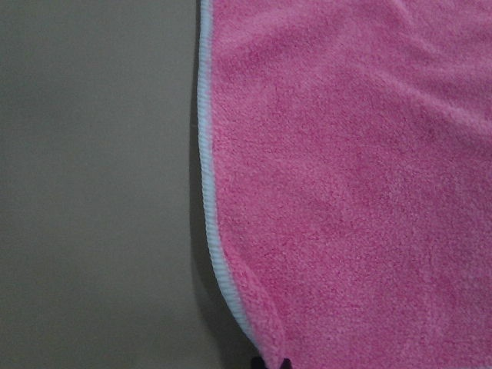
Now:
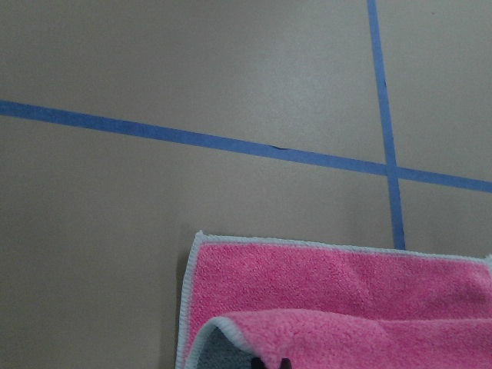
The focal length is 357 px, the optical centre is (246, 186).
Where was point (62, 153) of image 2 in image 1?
out of view
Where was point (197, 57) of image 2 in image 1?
out of view
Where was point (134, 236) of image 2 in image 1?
out of view
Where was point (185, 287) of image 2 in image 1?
[202, 39]
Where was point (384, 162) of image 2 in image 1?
out of view
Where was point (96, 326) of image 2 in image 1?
[102, 75]
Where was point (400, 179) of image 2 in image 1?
out of view
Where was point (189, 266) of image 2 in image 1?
[204, 16]
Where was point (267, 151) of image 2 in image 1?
out of view
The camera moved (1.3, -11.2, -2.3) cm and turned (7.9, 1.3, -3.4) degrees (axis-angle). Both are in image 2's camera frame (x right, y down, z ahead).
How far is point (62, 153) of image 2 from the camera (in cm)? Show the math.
Same point in image 1: out of view, so can't triangulate
Depth by eye: about 22.4 cm
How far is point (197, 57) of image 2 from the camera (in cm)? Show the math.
Same point in image 1: out of view, so can't triangulate
Depth by eye: about 27.3 cm
